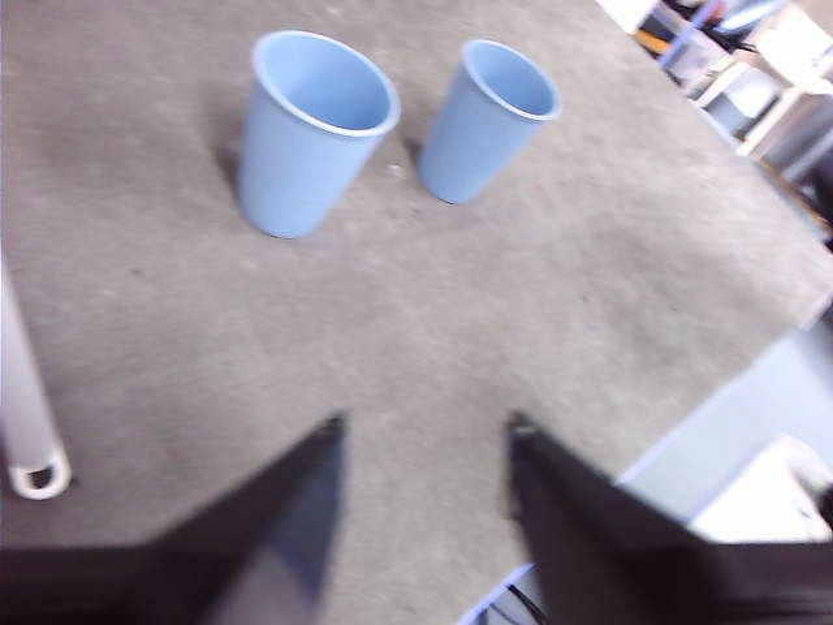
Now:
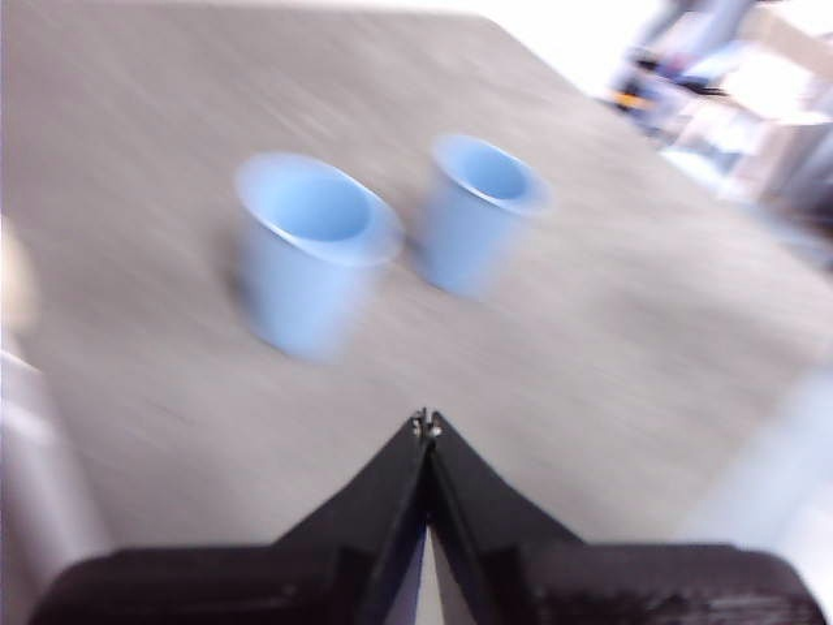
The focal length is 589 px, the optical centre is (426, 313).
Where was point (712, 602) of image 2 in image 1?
on the gripper
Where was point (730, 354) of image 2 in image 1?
[719, 307]
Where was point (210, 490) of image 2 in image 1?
[189, 361]
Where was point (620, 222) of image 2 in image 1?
[633, 161]
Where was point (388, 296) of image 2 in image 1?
[388, 200]
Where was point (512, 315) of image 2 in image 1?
[510, 238]
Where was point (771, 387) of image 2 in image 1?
[753, 344]
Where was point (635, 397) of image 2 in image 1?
[620, 335]
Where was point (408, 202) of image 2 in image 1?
[420, 107]
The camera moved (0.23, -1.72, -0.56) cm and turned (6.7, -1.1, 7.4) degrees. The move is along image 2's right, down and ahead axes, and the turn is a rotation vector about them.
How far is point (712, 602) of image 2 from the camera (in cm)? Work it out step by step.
Match in image 1: it moves with the camera, so can't triangulate
Depth by eye ~ 5.2 cm
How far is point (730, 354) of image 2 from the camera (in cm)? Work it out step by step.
Match in image 1: (719, 307)
Lens distortion: small
Corrected for the turn = (719, 307) rotated by (-6.7, 1.1, -7.4) degrees = (735, 337)
Parallax in y = 337 - 354 = -17 px
Pixels from centre = 337 - 313 = 24 px
Depth = (focal length * move down - pixels from centre * move ahead) / parallax = (589 * (-1.72) - 24 * (-0.56)) / (-17) = (-1013.08 - (-13.44)) / (-17) = -999.64 / (-17) = 58.8 cm
